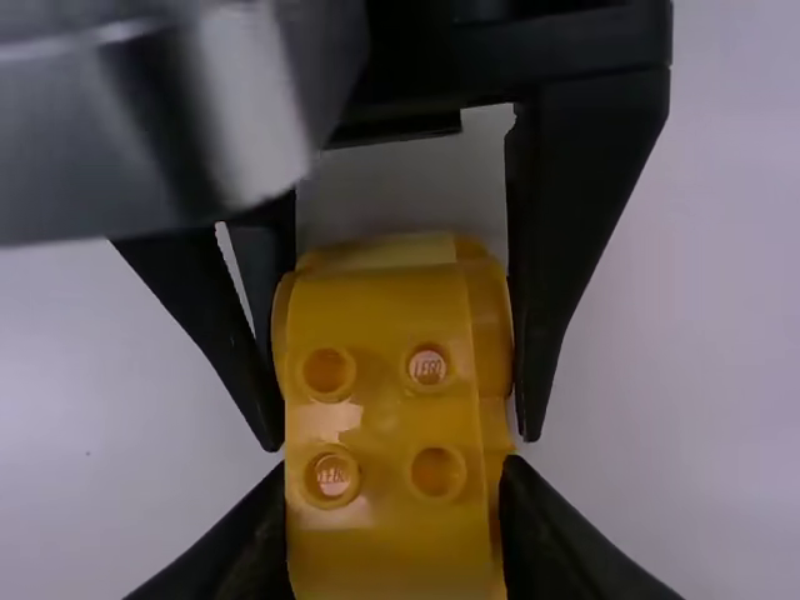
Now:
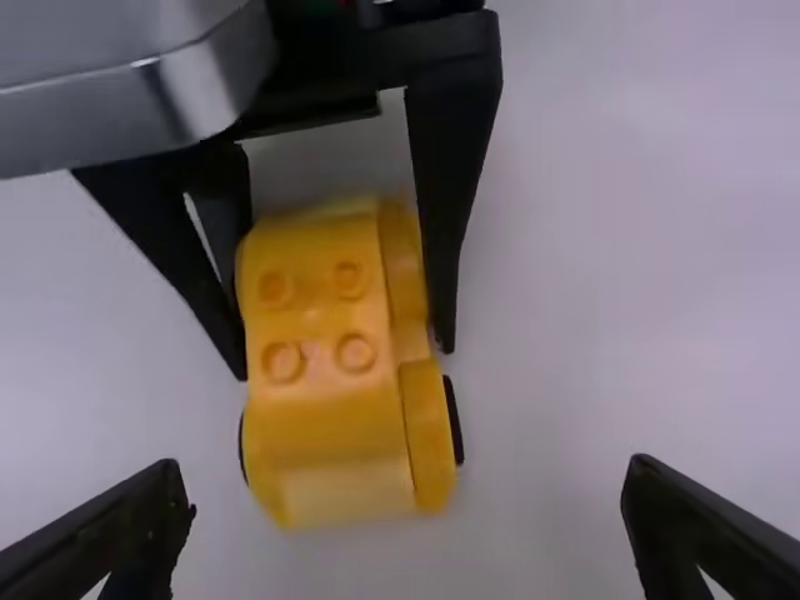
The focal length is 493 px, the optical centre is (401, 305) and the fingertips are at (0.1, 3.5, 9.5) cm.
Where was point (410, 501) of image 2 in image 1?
out of view
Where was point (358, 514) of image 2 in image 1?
out of view
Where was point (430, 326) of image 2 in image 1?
[509, 400]
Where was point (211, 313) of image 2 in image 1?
[238, 372]
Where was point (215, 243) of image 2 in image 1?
[250, 283]
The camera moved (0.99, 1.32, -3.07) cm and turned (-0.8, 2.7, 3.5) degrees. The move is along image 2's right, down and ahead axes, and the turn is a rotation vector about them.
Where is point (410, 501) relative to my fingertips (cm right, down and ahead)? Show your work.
Same point in image 1: out of view, so can't triangulate
Depth ≈ 12.7 cm
Right of the camera = (x − centre x) × depth ÷ focal length = (410 − 401) × 12.7 ÷ 493 = 0.2 cm
Down from the camera = (y − centre y) × depth ÷ focal length = (501 − 305) × 12.7 ÷ 493 = 5.0 cm
From the fingertips = (right, down, depth) − fingertips = (0.2, 5.0, 12.7) − (0.1, 3.5, 9.5) = (0.1, 1.5, 3.2) cm
Between the fingers? no
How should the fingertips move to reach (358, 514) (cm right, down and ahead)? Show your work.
Same point in image 1: out of view, so can't triangulate
Depth ≈ 12.8 cm
Right of the camera = (x − centre x) × depth ÷ focal length = (358 − 401) × 12.8 ÷ 493 = -1.1 cm
Down from the camera = (y − centre y) × depth ÷ focal length = (514 − 305) × 12.8 ÷ 493 = 5.4 cm
From the fingertips = (right, down, depth) − fingertips = (-1.1, 5.4, 12.8) − (0.1, 3.5, 9.5) = (-1.2, 1.9, 3.3) cm
Between the fingers? no
